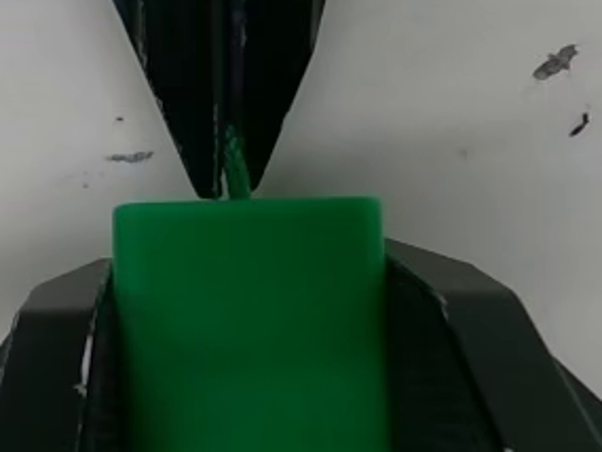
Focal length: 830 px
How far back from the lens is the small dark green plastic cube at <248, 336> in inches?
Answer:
3 inches
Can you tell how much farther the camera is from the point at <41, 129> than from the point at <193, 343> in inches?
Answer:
1 inch
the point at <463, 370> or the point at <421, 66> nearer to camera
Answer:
the point at <463, 370>
